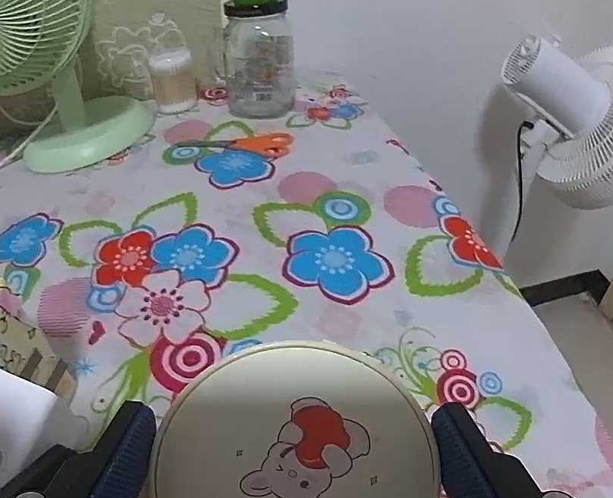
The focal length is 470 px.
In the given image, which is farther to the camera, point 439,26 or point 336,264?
point 439,26

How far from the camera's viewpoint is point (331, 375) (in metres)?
0.118

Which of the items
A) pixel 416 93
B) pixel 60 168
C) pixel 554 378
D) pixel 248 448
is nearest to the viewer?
pixel 248 448

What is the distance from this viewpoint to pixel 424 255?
1.147ft

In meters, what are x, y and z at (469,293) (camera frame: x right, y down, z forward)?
(0.116, 0.030, 0.318)

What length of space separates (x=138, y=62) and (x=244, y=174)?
295mm

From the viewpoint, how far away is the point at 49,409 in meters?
0.115

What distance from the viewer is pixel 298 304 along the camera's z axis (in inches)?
12.32

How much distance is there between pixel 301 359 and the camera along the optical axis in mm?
121

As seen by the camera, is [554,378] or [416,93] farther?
[416,93]

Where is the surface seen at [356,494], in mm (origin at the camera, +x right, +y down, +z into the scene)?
(12, 57, 98)

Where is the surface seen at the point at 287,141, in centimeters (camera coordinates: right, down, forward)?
(-2.0, -11.5, 49.1)

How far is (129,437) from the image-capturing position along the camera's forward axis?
0.093 metres

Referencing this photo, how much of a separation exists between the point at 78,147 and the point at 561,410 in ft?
1.700

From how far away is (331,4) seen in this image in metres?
0.602

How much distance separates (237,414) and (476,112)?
0.788 m

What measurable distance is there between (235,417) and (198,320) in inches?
7.83

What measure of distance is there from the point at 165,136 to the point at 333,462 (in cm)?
48.1

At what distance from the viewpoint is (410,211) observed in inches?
15.47

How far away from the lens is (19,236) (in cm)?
38.4

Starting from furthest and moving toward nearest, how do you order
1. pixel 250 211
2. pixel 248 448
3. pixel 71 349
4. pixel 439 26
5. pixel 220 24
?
pixel 439 26, pixel 220 24, pixel 250 211, pixel 71 349, pixel 248 448

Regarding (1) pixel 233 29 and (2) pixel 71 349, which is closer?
(2) pixel 71 349

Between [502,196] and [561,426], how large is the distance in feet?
2.497
